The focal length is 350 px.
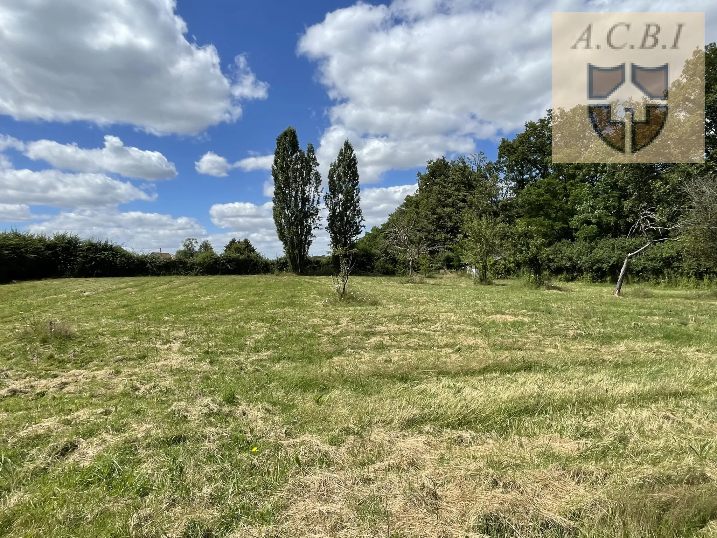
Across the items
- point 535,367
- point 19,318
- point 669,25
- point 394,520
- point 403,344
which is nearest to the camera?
point 394,520

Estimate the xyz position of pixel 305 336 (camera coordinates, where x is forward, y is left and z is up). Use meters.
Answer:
(7.41, 1.11, -1.42)

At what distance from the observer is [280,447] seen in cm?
298

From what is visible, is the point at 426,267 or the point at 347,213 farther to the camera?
the point at 347,213

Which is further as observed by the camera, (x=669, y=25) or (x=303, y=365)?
(x=669, y=25)

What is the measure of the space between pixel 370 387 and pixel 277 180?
3043cm

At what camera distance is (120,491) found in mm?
2400

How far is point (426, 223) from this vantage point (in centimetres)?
3647

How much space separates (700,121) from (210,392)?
25.7m

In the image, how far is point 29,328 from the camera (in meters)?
6.99

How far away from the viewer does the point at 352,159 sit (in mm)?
34906

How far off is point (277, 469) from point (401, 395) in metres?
1.82

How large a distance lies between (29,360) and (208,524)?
5.32m

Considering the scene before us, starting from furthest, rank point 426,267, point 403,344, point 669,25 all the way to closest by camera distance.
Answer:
point 426,267
point 669,25
point 403,344

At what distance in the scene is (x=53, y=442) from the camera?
3.06 m

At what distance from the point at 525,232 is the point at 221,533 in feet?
74.1

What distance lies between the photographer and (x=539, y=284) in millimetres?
18688

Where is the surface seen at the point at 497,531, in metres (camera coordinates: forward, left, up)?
(2.06, -0.82, -1.54)

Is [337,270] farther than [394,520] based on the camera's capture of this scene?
Yes

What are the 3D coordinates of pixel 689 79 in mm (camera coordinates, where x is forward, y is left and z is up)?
(19016, -17967, 10260)

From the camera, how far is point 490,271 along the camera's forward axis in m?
21.1

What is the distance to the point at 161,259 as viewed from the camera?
2812 centimetres

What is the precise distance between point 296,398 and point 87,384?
282 cm
